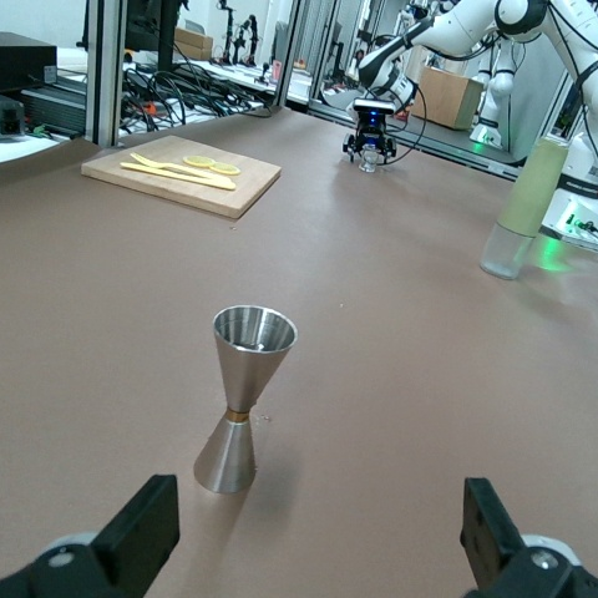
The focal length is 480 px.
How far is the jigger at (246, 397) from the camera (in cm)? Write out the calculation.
True size ≈ 12.2 cm
Edges: (234, 491), (258, 307)
Apparent size = √((258 - 234)² + (491 - 307)²) = 186 px
Distance from the camera = focal length · true size / apparent size = 480 · 12.2 / 186 = 31.5 cm
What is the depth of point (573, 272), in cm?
101.0
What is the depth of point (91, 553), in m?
0.106
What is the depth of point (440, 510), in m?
0.347
